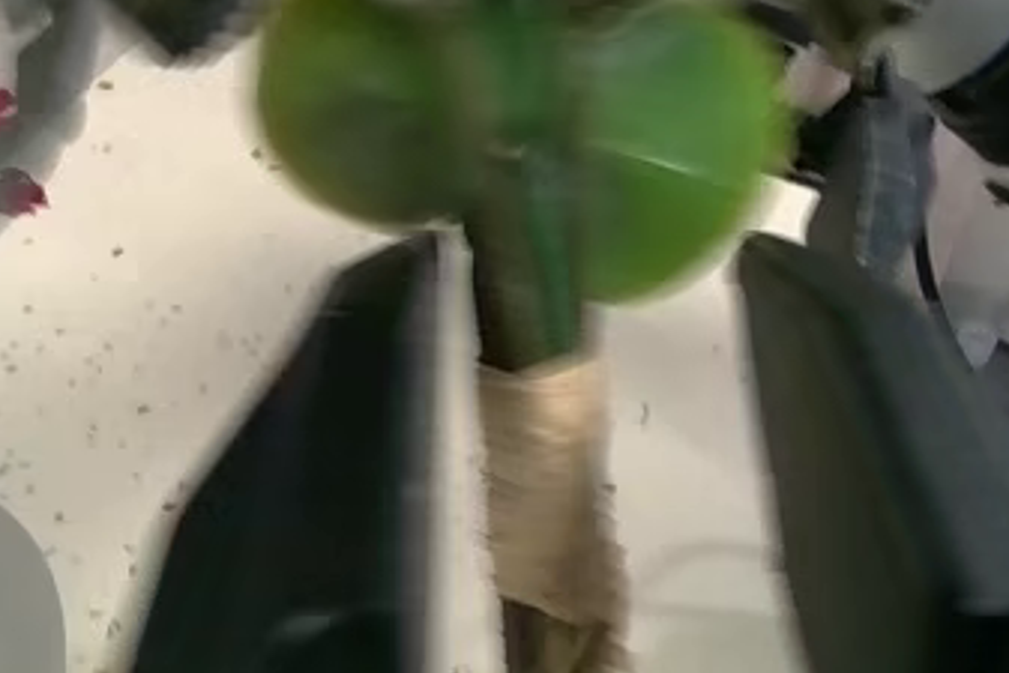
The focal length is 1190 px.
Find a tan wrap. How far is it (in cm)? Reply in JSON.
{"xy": [543, 417], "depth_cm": 9.9}
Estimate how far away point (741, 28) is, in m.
0.09
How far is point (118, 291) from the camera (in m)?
0.45
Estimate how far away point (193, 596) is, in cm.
6.3
